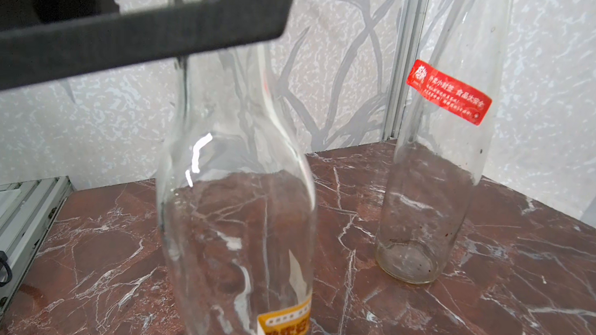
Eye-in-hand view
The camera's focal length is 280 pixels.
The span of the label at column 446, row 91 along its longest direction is 0.068 metres.
